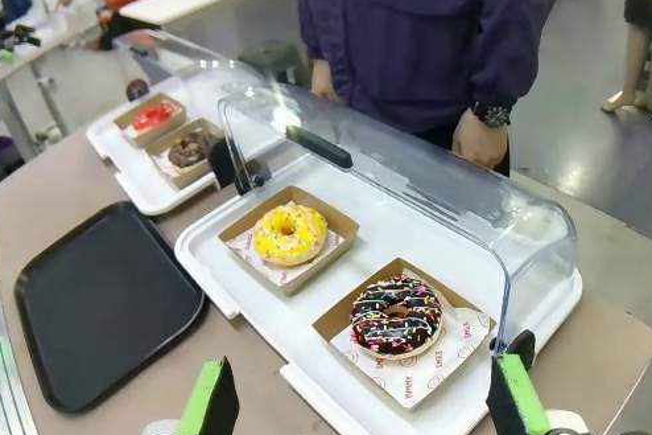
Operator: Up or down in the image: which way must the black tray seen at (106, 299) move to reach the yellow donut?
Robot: Up
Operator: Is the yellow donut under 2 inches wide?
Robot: Nope
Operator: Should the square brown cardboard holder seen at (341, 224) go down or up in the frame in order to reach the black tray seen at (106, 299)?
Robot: Down
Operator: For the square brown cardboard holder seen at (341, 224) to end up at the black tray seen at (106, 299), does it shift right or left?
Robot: Left
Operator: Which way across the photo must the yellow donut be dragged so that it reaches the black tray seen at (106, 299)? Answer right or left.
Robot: Left
